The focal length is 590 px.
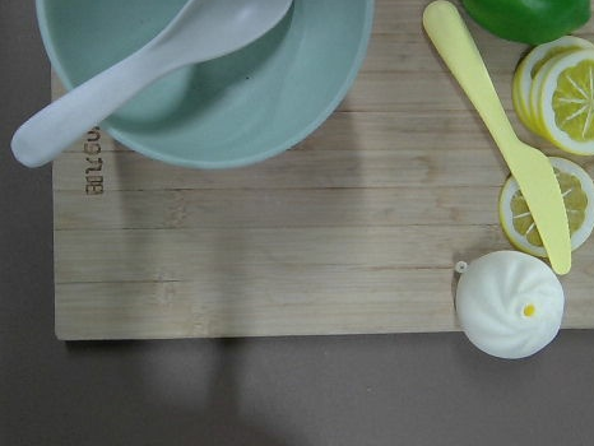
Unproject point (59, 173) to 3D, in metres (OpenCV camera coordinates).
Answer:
(-0.135, -0.028, 0.333)

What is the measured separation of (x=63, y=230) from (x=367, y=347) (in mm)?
192

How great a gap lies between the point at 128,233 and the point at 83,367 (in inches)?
3.45

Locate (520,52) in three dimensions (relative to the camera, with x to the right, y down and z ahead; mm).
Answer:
(130, -99, 341)

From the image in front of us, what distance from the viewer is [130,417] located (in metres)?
0.356

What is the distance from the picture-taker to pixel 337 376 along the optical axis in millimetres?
361

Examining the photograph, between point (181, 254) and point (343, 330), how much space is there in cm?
10.3

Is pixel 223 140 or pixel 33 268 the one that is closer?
pixel 223 140

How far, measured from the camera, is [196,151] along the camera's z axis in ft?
0.826

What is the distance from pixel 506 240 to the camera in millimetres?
346

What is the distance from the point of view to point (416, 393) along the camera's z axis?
1.195 feet

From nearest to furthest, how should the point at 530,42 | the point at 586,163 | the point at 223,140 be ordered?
the point at 223,140, the point at 530,42, the point at 586,163

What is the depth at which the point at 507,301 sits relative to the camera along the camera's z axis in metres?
0.317

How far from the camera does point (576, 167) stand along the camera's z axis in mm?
342

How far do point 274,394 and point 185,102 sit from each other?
18.4 centimetres

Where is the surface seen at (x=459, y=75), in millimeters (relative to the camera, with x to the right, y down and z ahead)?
(93, -84, 336)

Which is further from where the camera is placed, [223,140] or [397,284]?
[397,284]

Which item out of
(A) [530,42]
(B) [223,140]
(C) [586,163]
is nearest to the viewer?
(B) [223,140]

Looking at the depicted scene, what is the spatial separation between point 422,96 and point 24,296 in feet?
0.861

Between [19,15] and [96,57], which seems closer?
[96,57]

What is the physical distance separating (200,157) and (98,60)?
6.1cm

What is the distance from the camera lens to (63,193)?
333 millimetres

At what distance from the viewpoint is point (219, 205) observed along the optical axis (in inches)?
13.28
